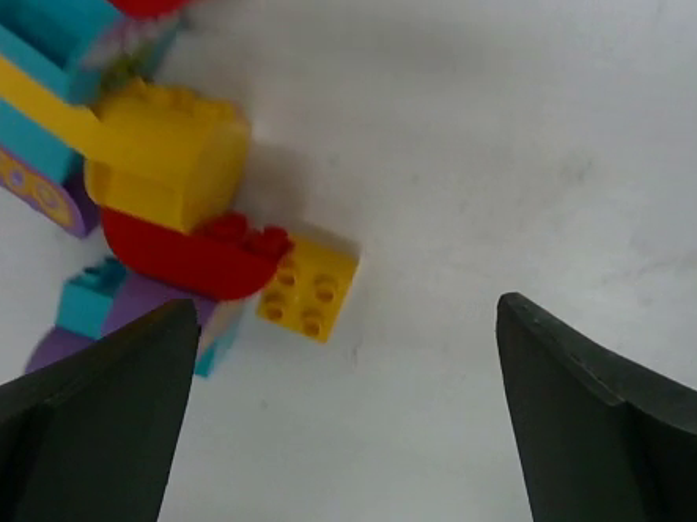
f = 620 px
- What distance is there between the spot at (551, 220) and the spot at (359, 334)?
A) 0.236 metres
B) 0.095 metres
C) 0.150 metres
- B
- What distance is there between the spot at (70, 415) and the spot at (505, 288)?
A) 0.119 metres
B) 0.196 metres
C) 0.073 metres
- B
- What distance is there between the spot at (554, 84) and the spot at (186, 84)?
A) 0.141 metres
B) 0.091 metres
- A
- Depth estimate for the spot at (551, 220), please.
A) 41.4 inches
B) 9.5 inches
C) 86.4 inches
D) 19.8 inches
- B
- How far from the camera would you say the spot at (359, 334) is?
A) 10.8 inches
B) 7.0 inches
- A
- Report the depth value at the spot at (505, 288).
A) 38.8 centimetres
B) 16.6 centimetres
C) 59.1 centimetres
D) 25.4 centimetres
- D
